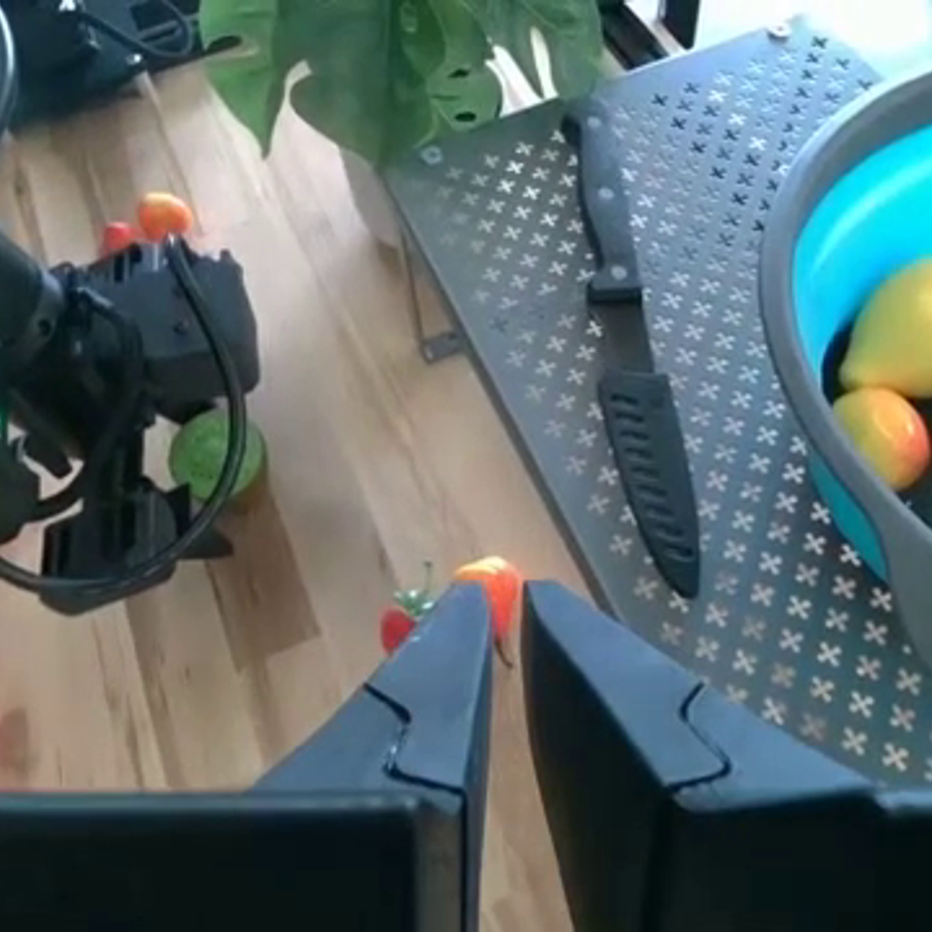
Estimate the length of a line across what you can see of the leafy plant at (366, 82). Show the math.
Actual span: about 16.7 cm
Edges: (213, 82), (591, 82)
Span in pixels = 591 - 213 = 378 px
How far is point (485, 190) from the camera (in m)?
0.343
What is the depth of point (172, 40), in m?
0.612
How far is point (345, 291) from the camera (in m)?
0.501
